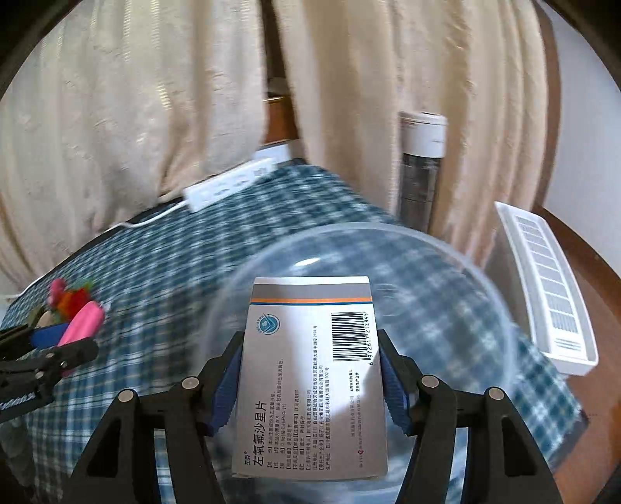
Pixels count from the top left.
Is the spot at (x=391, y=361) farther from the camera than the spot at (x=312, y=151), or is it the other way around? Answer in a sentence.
When the spot at (x=391, y=361) and the spot at (x=312, y=151) are compared by camera distance, the farther is the spot at (x=312, y=151).
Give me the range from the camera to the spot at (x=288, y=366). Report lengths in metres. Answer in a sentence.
The spot at (x=288, y=366) appears at a camera distance of 0.096 meters.
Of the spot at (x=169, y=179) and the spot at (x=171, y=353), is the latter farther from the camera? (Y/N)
N.
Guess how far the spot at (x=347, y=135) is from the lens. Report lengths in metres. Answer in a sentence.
In this image, the depth of the spot at (x=347, y=135) is roughly 0.454 meters.
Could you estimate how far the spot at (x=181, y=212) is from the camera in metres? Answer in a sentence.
Along the camera's viewing axis, the spot at (x=181, y=212) is 0.409 meters out.
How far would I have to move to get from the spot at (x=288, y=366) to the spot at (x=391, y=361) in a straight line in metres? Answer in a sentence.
A string stretched from the spot at (x=288, y=366) to the spot at (x=391, y=361) would measure 0.043 meters.
